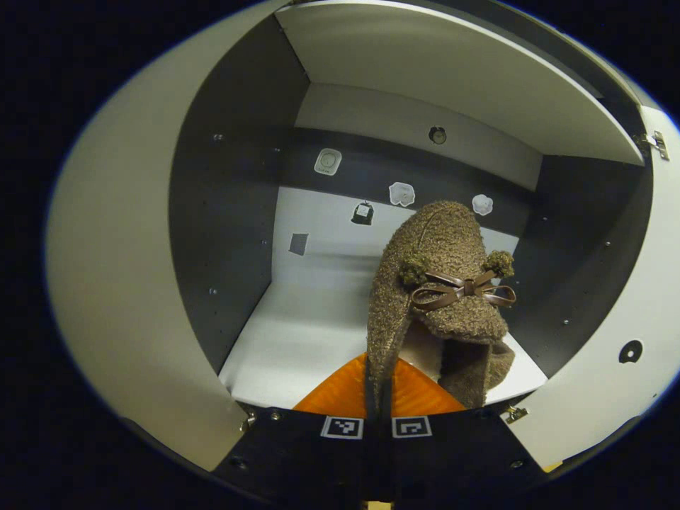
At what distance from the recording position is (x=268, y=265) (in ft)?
1.353

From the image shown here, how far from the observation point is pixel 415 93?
0.268 metres

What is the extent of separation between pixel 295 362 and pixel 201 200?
0.784 feet

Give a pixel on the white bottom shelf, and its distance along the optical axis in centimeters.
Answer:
(302, 340), 30.7 centimeters

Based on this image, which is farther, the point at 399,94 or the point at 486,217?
the point at 486,217

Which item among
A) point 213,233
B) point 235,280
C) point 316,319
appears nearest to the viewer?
point 213,233

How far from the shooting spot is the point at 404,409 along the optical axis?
0.074 m

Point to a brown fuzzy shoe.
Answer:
(437,283)

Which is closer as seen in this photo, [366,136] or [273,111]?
[273,111]

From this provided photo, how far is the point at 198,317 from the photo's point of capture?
0.182m

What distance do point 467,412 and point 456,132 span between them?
43.2 centimetres

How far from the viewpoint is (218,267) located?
220 mm

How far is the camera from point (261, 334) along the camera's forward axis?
0.302 meters

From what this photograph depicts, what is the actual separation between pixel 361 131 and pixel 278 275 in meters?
0.340

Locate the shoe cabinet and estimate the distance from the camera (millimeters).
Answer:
(238, 212), 244 millimeters

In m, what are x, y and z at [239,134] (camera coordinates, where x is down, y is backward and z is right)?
(-0.134, -0.180, -0.106)

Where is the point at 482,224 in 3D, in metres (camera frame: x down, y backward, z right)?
(-0.072, -0.379, 0.277)

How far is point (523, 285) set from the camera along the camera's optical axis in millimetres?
354

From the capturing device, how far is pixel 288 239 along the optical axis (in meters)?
0.411

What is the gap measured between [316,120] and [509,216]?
42.5 cm
